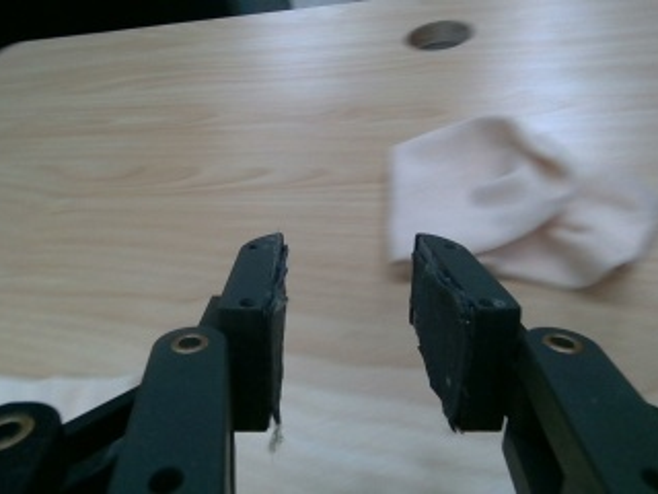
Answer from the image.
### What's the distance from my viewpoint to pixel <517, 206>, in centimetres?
approx. 18.3cm

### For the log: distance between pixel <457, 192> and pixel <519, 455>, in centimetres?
approx. 15.4cm

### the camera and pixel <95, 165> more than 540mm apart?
no

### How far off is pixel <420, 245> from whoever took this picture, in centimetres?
approx. 10.2cm

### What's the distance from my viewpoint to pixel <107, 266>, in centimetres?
approx. 23.7cm

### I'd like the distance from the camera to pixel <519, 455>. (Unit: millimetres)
approx. 70mm

